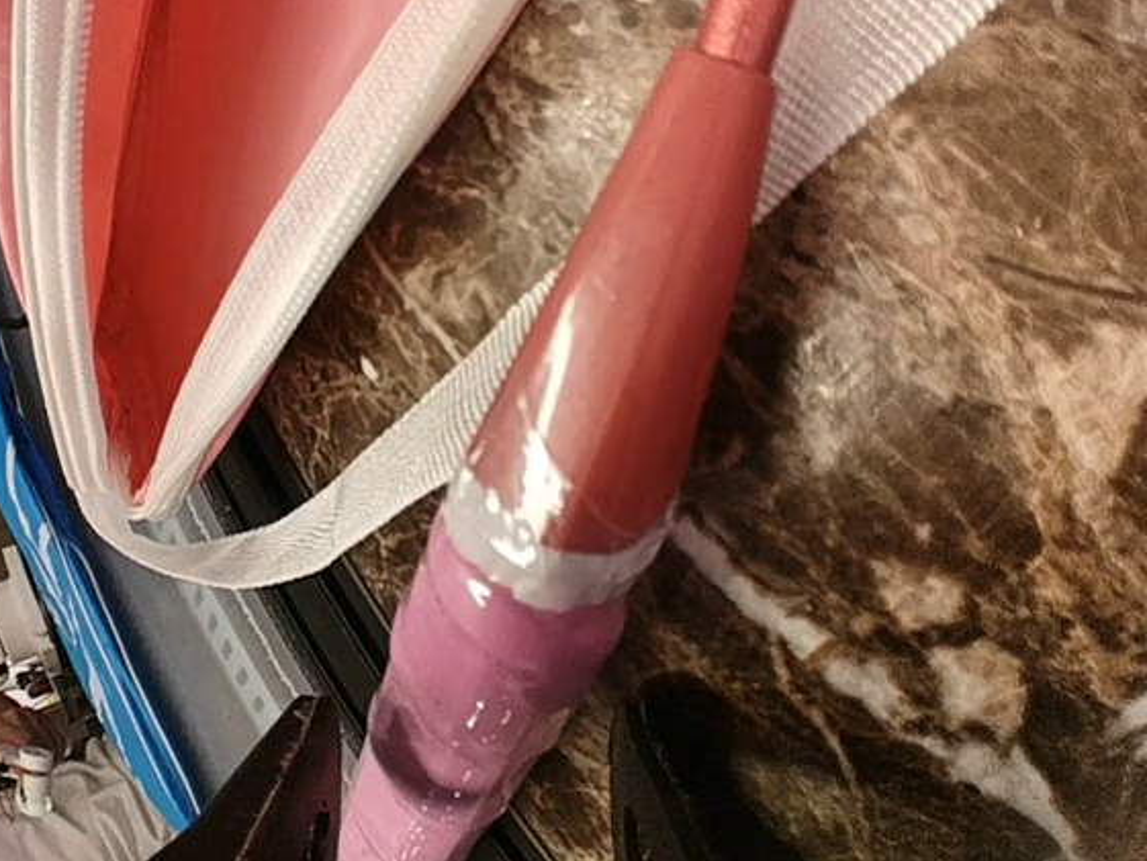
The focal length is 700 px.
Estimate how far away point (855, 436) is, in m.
0.064
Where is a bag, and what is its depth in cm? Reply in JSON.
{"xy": [221, 64], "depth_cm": 11.2}
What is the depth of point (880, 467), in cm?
6.3
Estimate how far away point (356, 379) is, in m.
0.126
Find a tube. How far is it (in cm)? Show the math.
Position in the image: (508, 626)
Edges: (524, 344), (696, 421)
Span in the image = √((696 - 524)² + (421 - 344)²) = 188 px
Real span ≈ 1.7 cm
Distance = focal length · real span / span in the image = 700 · 1.7 / 188 = 6.3 cm
